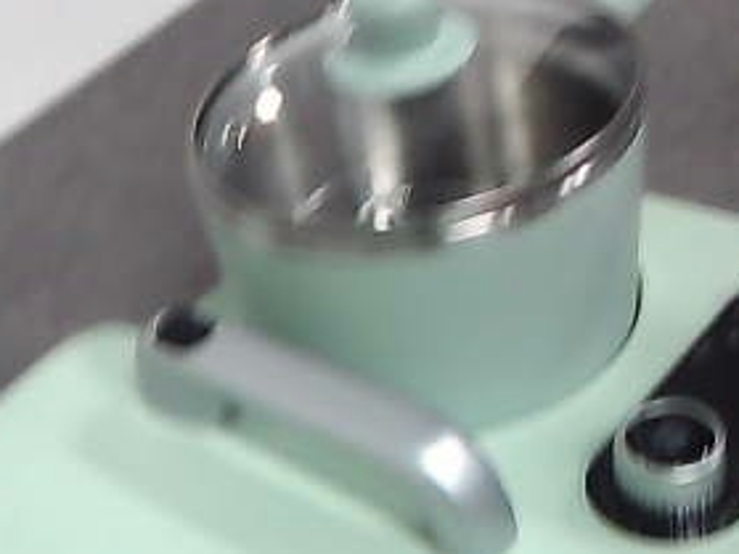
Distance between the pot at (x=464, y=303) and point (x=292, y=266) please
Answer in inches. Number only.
2.2
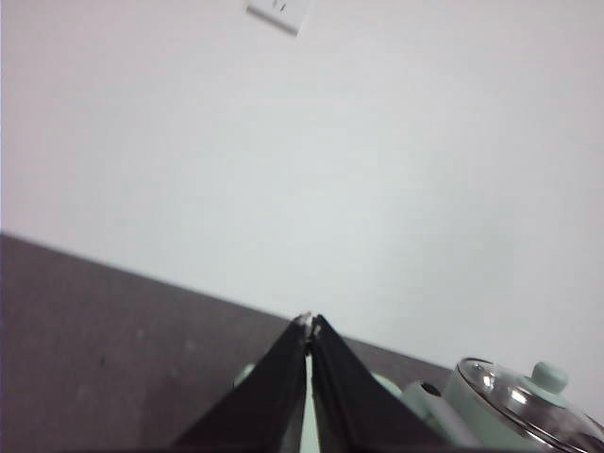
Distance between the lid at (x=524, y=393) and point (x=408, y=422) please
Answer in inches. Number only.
16.9
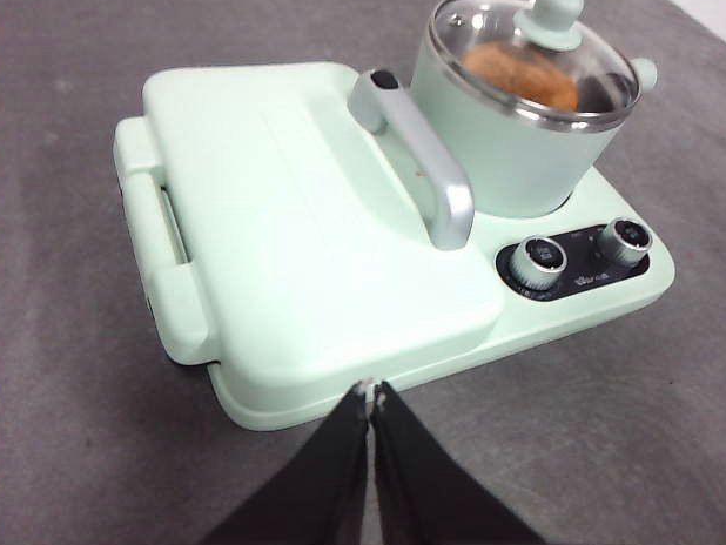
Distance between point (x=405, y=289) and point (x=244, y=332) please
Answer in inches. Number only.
3.6
